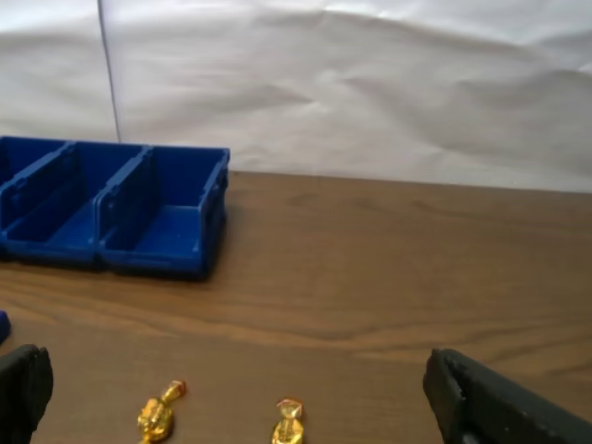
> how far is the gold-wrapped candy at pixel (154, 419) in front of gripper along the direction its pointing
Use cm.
about 9.3 cm
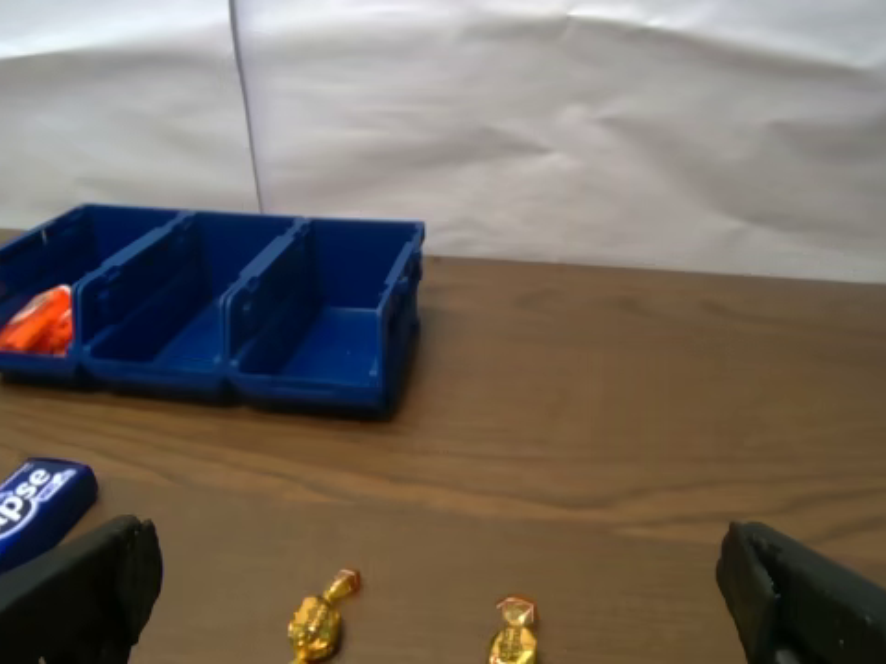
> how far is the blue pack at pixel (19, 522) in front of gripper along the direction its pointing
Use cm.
about 13.3 cm
